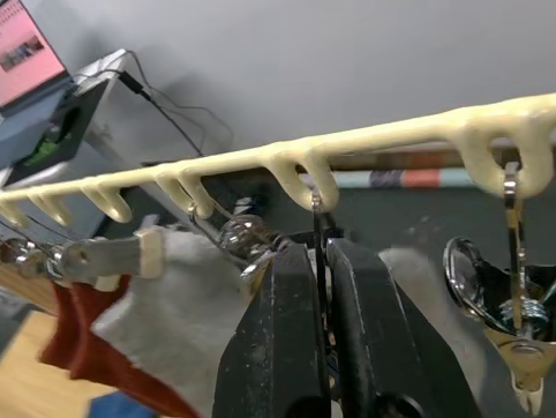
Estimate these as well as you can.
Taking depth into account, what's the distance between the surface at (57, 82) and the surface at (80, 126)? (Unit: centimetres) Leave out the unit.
26.9

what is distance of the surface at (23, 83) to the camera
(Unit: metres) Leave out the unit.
1.245

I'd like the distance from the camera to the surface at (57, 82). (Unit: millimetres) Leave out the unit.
1200

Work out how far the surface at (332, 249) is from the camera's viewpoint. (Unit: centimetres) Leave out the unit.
9.4

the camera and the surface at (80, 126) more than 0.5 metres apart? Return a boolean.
True

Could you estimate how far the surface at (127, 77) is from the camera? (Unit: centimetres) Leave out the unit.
110.1

